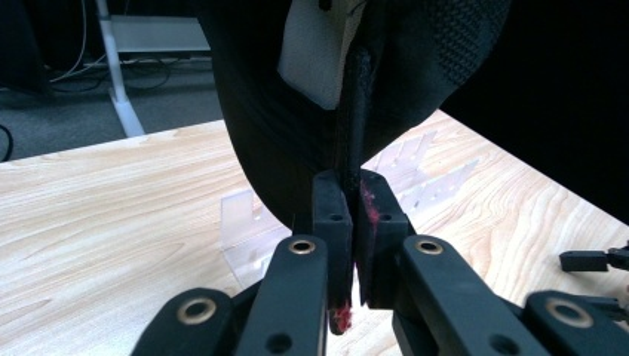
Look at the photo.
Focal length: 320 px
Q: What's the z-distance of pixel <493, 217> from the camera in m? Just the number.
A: 0.411
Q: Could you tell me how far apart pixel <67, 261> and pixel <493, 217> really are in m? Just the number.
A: 0.457
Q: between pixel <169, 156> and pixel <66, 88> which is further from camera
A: pixel <66, 88>
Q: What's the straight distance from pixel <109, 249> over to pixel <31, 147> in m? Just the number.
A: 1.304
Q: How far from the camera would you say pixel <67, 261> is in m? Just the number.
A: 0.260
